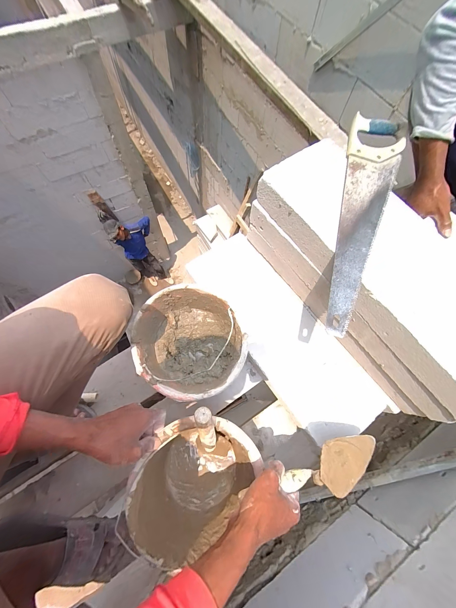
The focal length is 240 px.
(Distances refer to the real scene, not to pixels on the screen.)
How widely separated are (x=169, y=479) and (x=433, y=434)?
2.349ft

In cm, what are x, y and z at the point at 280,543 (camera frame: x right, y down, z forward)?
(13.8, 63.7, 62.6)

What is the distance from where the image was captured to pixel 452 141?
1.589ft

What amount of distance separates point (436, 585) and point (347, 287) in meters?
0.474

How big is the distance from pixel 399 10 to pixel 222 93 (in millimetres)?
1616

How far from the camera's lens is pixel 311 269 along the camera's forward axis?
0.525 meters

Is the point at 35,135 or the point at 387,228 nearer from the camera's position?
the point at 387,228

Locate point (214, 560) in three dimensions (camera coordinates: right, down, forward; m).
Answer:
(-0.017, 0.326, 0.300)

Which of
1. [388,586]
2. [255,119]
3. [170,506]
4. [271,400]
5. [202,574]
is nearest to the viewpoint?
[202,574]

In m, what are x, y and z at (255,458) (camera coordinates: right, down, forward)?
(0.053, 0.299, 0.457)

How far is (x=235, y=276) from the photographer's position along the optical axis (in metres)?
0.692

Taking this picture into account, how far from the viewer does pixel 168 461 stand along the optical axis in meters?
0.552

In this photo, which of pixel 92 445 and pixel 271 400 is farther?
pixel 271 400

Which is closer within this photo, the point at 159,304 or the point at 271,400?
the point at 159,304

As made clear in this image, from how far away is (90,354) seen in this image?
39.4 centimetres

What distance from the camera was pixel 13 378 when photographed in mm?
344

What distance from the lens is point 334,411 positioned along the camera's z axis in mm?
561

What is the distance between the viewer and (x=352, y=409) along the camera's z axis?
1.851 feet

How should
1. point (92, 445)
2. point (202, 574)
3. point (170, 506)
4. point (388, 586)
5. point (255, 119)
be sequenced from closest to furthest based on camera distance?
point (202, 574) → point (92, 445) → point (388, 586) → point (170, 506) → point (255, 119)

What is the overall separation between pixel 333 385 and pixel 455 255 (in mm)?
383

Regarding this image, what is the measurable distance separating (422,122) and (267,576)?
1.077 meters

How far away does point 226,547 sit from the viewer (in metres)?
0.312

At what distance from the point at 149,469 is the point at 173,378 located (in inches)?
8.21
